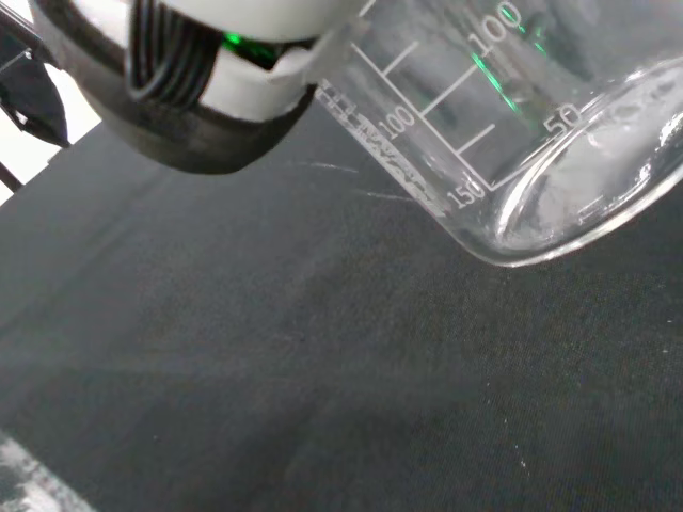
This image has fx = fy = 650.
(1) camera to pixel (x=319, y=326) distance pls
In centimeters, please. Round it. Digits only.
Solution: 23
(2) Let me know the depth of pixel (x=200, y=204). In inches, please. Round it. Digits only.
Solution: 15
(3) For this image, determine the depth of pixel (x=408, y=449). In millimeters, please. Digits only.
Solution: 173
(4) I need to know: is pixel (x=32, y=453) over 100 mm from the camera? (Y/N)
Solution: Y.
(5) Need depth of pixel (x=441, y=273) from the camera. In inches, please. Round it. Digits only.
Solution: 9
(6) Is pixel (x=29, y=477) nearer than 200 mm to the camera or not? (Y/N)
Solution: N.
